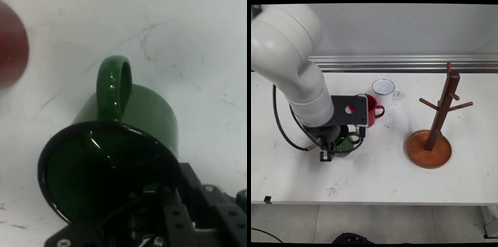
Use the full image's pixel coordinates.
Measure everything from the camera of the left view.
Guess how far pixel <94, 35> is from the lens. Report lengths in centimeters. 29.5
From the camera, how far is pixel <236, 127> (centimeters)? 29.0
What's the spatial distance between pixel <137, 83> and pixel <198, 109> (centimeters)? 6.3
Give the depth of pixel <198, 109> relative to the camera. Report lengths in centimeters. 29.3
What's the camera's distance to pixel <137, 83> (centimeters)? 29.7
